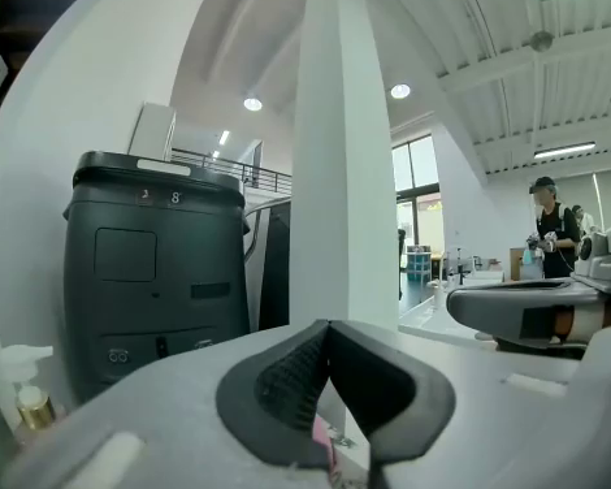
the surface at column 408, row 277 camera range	170.0 inches
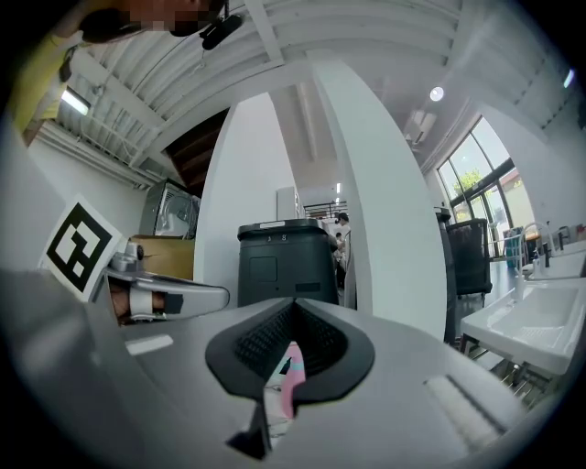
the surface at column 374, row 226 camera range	12.0 inches
